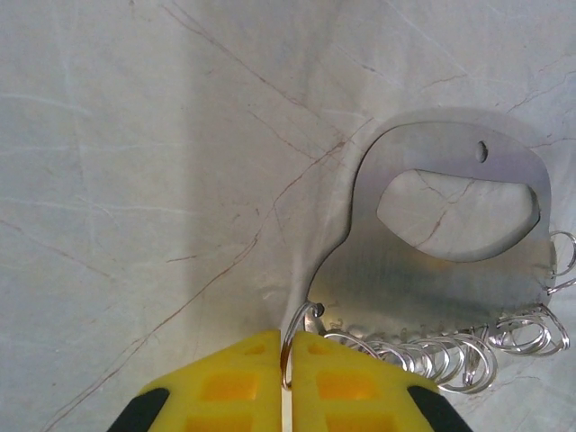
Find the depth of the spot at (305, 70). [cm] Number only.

9.0

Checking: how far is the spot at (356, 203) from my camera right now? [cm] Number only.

10.5

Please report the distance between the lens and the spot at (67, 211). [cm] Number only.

6.7

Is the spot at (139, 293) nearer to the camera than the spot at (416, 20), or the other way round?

spot at (139, 293)

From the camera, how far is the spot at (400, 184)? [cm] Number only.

11.4

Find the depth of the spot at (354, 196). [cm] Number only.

10.4

